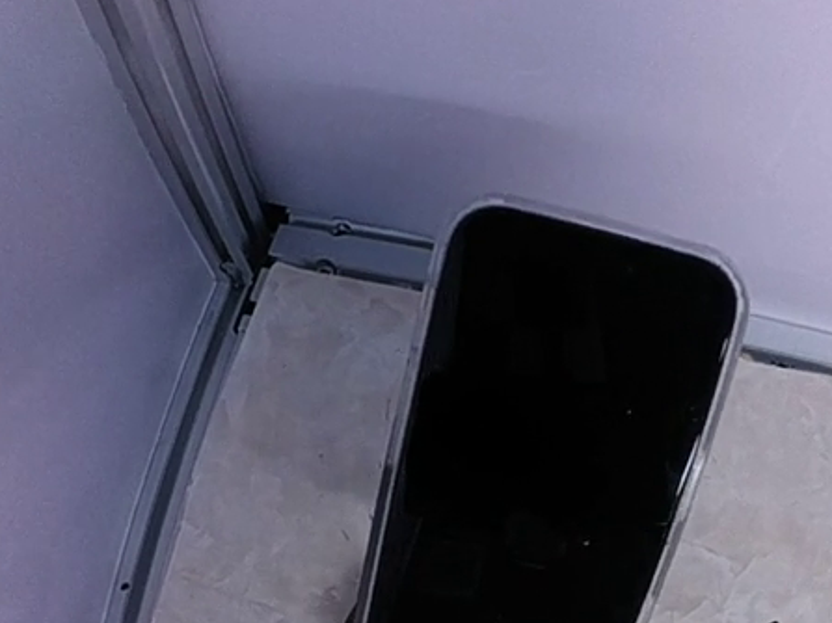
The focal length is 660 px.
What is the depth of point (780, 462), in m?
0.297
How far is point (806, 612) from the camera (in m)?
0.267
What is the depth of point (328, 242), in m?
0.354
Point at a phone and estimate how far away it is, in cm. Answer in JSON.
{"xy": [574, 359], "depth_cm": 15.1}
